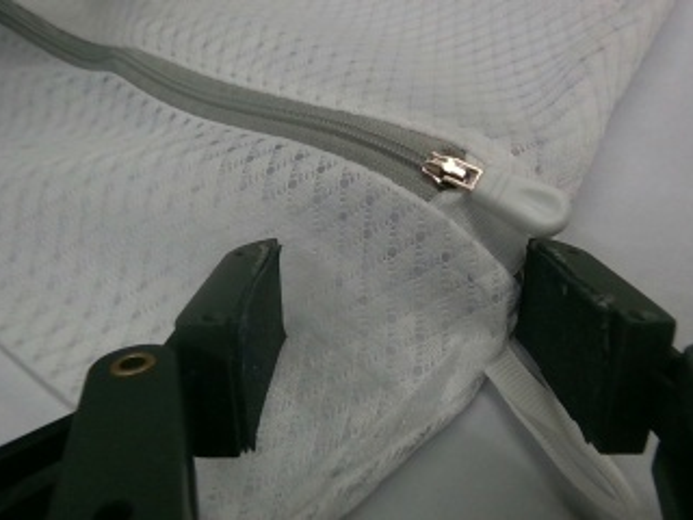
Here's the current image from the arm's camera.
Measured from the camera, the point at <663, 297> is ten centimetres away.
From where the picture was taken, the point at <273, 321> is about nine centimetres away.
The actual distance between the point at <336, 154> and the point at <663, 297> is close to eight centimetres.
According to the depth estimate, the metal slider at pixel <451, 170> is nine centimetres from the camera.
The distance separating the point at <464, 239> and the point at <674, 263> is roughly six centimetres.
